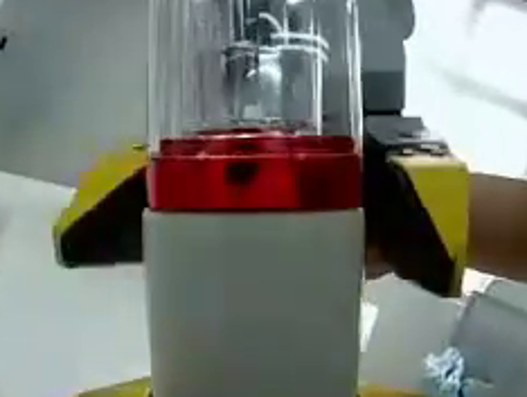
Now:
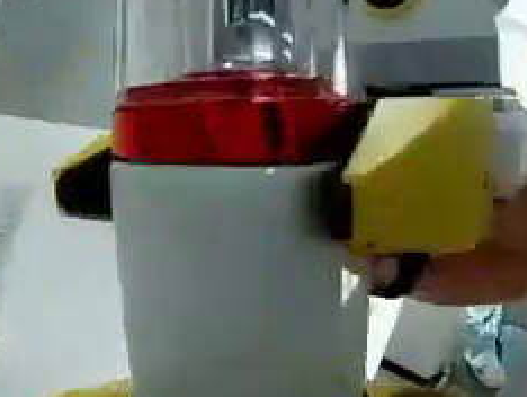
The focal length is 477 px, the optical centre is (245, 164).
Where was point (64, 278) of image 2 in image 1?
[33, 314]
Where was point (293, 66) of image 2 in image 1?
moved
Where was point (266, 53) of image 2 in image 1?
moved
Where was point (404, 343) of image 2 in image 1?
hidden
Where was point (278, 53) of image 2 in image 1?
moved
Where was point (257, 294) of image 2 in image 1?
moved
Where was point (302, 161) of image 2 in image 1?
moved
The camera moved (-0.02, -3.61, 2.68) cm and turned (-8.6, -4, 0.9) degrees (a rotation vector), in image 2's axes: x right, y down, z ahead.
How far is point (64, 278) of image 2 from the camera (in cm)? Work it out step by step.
Same point in image 1: (33, 314)
Lens distortion: too large to triangulate
Depth by eye ≈ 59.3 cm
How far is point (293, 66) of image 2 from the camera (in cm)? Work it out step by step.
Same point in image 1: it moved, so can't triangulate
Depth by eye ≈ 6.8 cm
